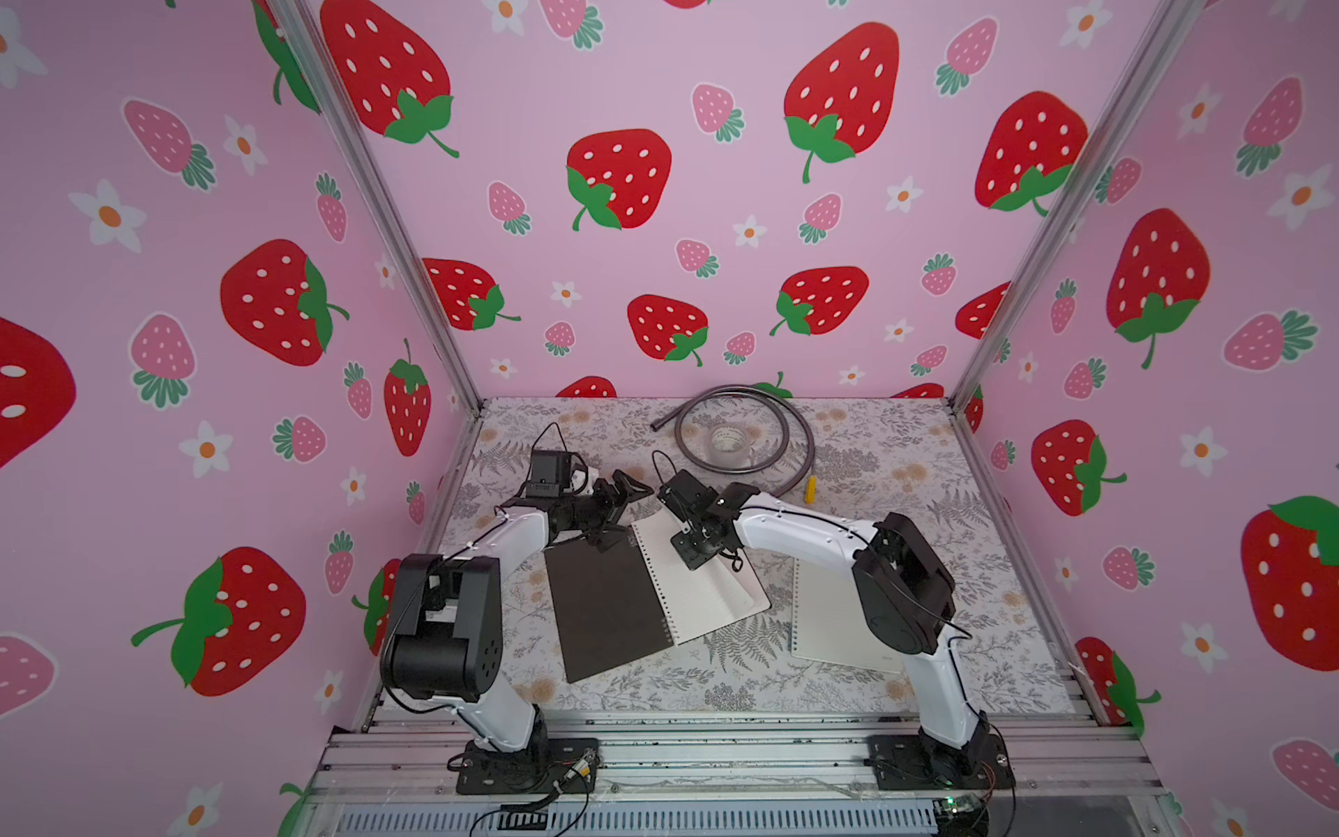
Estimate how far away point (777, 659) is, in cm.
85.9
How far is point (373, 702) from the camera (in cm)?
84.5
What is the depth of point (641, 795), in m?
0.734
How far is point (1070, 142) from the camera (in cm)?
83.2
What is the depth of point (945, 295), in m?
1.063
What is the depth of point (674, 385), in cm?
123.8
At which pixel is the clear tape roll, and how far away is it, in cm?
(727, 443), 115.7 cm
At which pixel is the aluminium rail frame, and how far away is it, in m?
(661, 773), 0.757 m
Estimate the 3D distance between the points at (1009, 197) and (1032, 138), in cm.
10.0
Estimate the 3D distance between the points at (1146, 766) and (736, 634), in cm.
63.2
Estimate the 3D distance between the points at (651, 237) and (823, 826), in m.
0.995
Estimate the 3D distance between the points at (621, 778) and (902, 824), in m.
0.401
